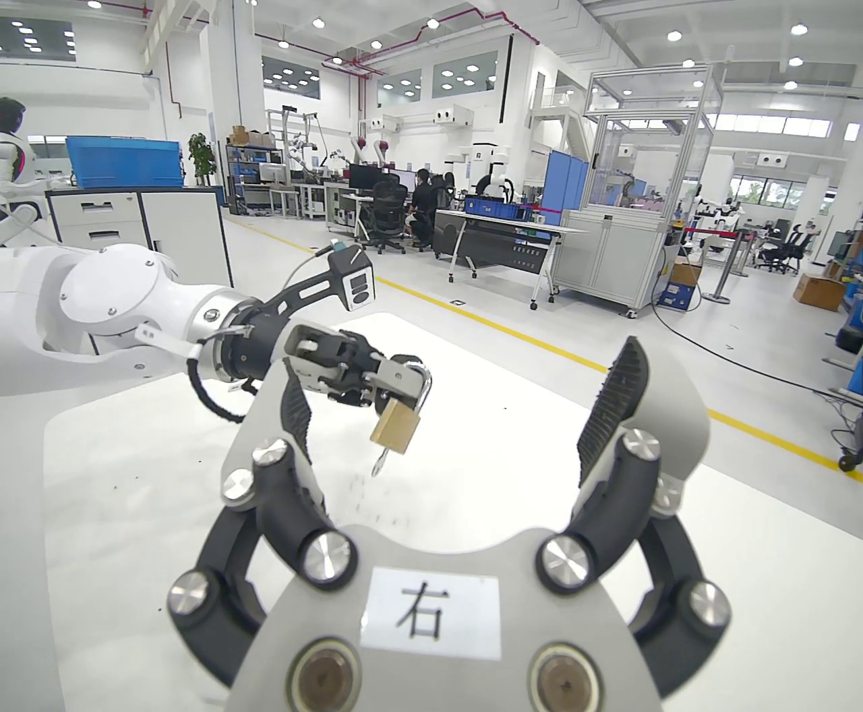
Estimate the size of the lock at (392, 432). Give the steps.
Real size: about 3.6 cm
Opposite edges: (385, 448), (406, 406)
Size in pixels = sqrt((406 - 385)^2 + (448 - 406)^2) = 47 px
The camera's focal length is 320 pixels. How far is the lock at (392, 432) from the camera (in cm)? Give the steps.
Depth = focal length * real size / size in pixels = 320 * 3.6 / 47 = 24.5 cm
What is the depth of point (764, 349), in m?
2.578
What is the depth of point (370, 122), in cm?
678.2
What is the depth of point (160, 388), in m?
0.482
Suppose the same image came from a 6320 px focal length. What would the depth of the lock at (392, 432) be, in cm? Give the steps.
Depth = focal length * real size / size in pixels = 6320 * 3.6 / 47 = 484.1 cm
